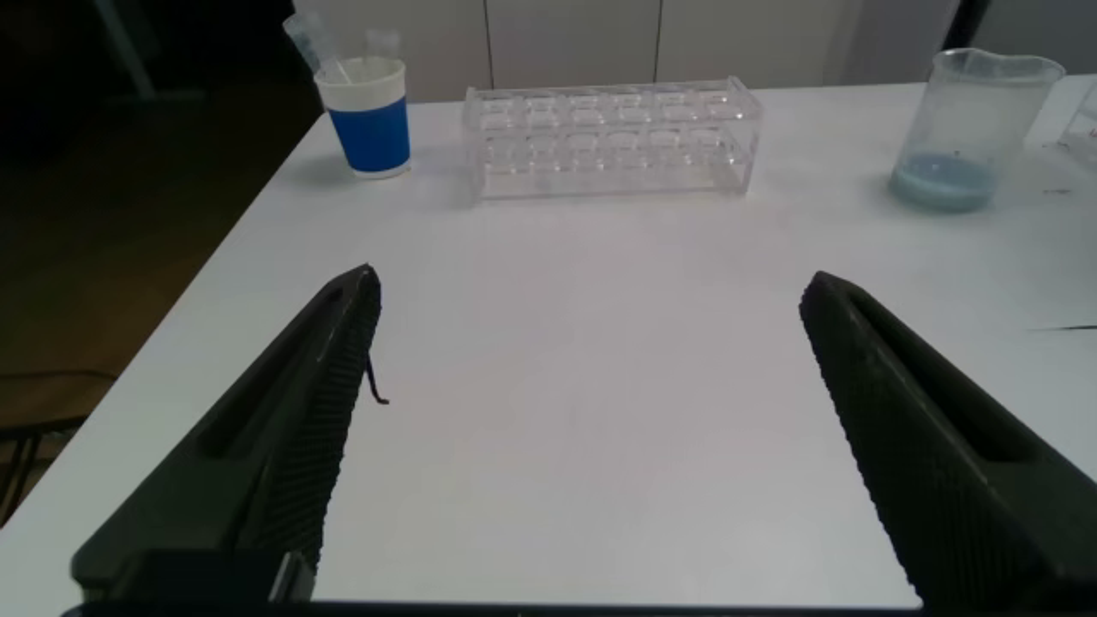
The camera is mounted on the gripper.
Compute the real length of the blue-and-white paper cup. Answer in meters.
0.105 m

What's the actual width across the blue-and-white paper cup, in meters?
0.064 m

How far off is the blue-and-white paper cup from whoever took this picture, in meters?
0.469 m

